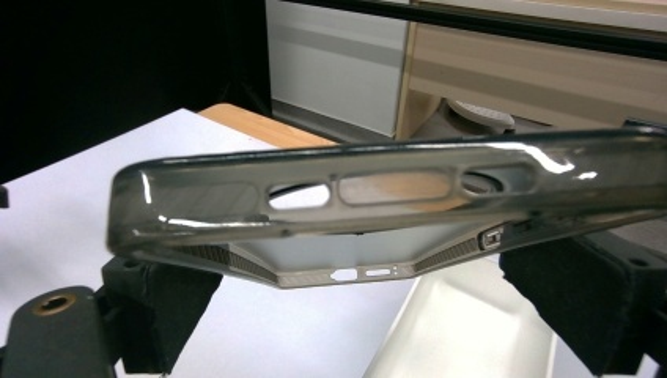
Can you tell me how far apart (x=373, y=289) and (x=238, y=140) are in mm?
364

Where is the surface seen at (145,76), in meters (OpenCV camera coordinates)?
(-0.662, -0.403, 1.204)

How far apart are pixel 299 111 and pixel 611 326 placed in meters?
1.903

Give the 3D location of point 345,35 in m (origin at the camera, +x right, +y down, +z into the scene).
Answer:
(0.060, -0.693, 1.527)

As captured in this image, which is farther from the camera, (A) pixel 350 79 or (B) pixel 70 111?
(A) pixel 350 79

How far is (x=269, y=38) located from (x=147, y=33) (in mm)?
704

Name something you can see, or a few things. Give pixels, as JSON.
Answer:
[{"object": "translucent smoky-grey phone case", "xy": [370, 189]}]

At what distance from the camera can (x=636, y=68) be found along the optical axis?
0.987 metres

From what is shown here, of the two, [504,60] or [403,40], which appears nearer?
[504,60]

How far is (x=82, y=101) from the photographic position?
1054 millimetres

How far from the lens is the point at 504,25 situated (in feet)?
2.877

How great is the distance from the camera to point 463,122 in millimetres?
1856

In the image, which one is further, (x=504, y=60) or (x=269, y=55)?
(x=269, y=55)

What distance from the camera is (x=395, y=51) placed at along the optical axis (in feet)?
4.775

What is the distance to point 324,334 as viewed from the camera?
0.320m

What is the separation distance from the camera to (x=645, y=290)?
0.063 metres

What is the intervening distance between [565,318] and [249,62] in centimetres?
172.4

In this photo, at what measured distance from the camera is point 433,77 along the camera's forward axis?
4.727 feet
